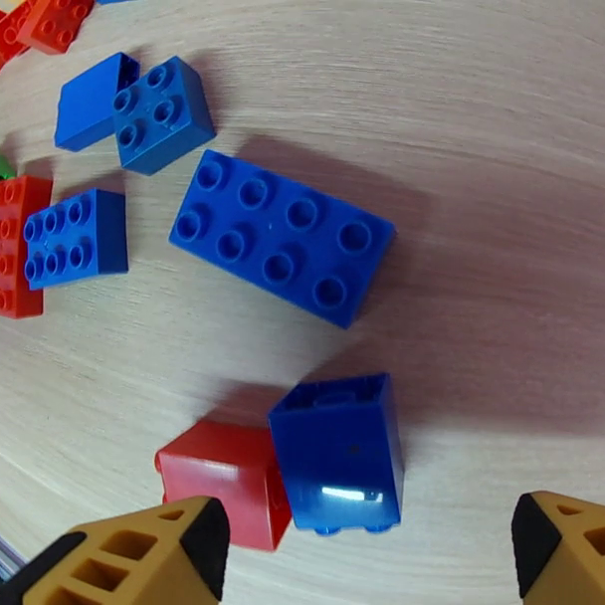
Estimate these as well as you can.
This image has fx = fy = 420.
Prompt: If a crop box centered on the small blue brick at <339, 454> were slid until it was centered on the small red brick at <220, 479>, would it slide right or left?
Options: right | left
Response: left

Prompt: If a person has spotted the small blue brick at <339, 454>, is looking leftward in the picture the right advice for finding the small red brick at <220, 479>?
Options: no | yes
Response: yes

